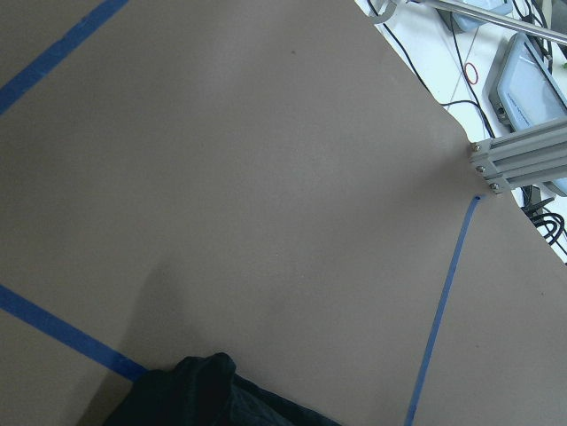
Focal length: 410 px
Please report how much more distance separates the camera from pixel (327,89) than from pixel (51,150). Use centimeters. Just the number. 13.9
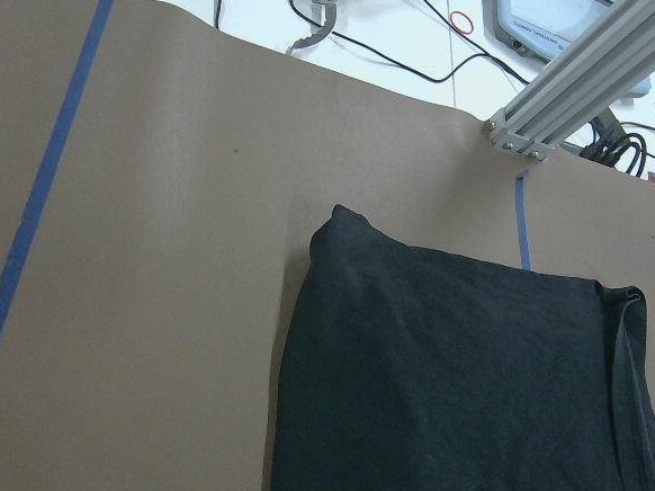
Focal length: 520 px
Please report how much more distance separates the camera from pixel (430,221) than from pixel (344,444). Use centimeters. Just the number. 11.6
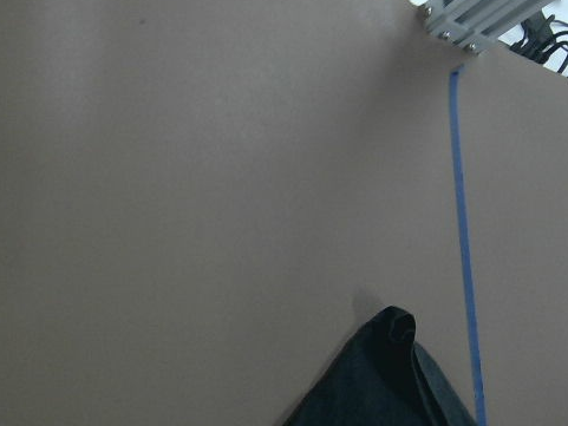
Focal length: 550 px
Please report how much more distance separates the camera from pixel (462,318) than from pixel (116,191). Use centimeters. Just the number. 11.2
